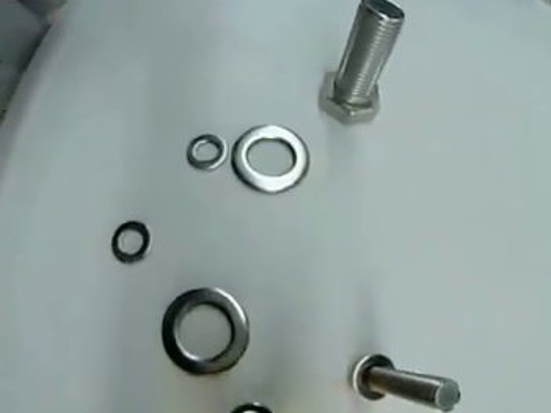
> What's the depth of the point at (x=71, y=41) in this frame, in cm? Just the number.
18.9
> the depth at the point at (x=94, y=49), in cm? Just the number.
18.4
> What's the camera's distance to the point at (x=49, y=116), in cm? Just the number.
16.1
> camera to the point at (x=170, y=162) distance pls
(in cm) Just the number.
15.2
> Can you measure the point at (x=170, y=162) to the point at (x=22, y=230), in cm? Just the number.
8.5
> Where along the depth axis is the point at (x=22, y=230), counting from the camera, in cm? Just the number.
13.4
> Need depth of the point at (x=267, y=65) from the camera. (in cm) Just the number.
18.0
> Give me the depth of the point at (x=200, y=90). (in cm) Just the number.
17.0
